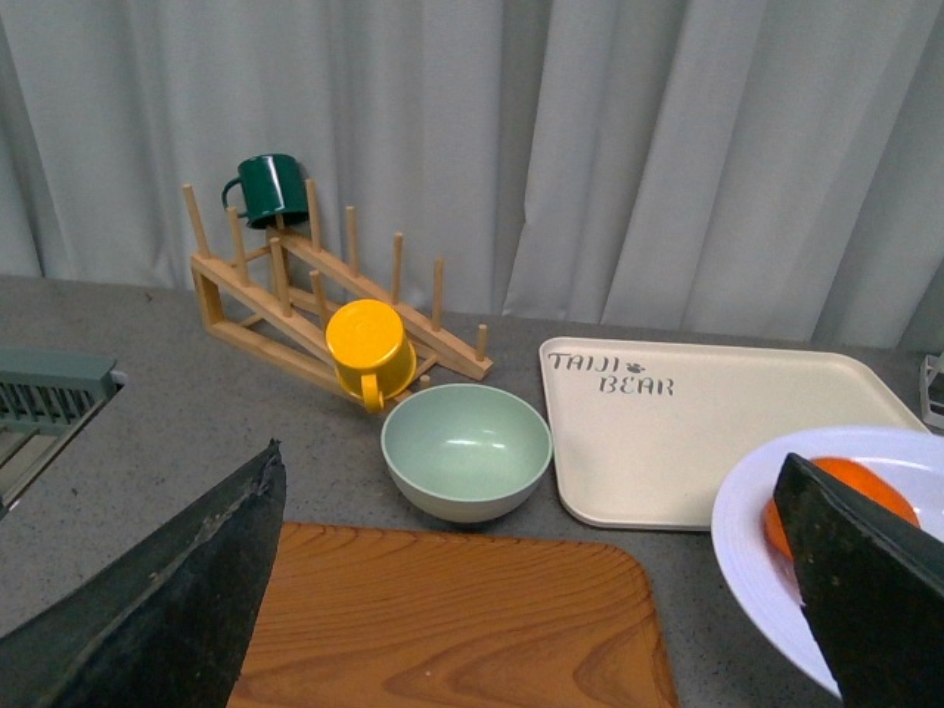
- tool tip to the orange: 40.5 centimeters
